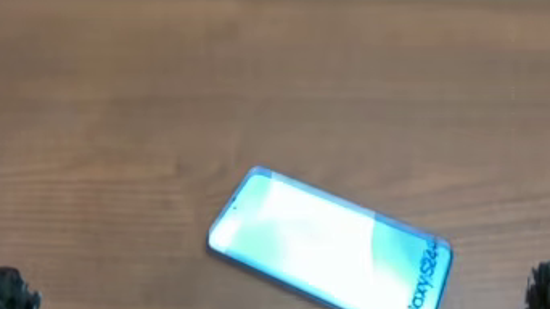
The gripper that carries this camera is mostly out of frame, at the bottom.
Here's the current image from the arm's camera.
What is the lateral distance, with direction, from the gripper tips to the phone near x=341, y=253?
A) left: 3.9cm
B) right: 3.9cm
B) right: 3.9cm
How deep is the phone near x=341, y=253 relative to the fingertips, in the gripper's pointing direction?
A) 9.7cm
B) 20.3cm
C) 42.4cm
B) 20.3cm
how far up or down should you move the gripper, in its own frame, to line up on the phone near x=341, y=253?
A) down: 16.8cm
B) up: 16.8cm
A) down: 16.8cm
